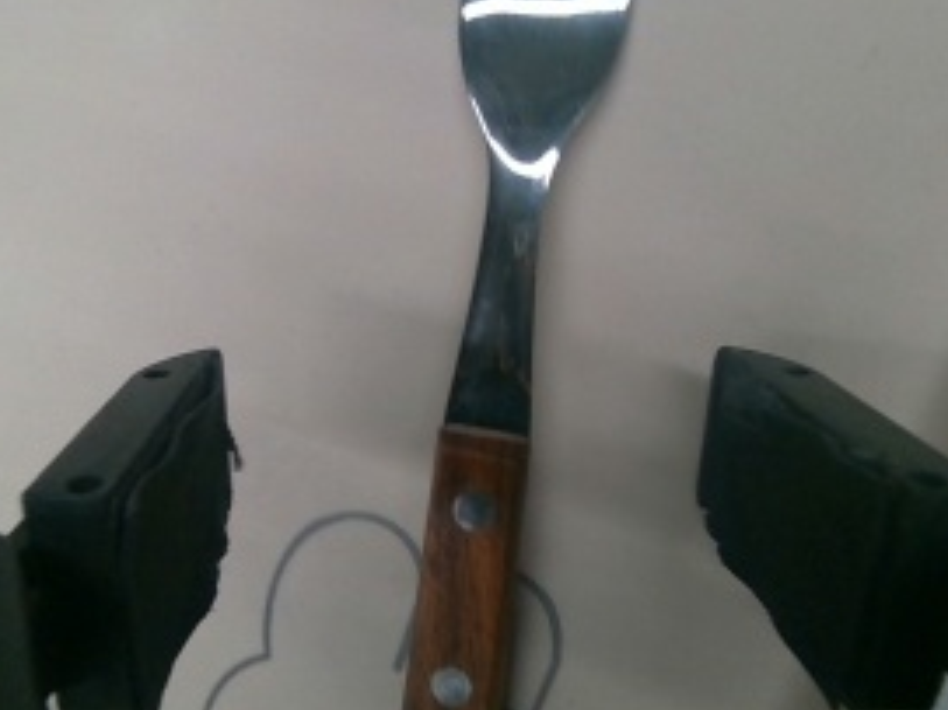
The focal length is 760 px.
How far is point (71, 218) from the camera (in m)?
0.135
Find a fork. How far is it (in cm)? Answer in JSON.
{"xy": [543, 22], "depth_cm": 11.2}
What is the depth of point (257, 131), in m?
0.126
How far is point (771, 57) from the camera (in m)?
0.106
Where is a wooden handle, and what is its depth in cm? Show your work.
Pixel: (460, 624)
Endpoints: (416, 597), (510, 609)
Size in pixels = √((510 - 416)² + (609 - 597)²) = 95 px
Physical size ≈ 1.2 cm
Depth = focal length · physical size / size in pixels = 760 · 1.2 / 95 = 9.6 cm
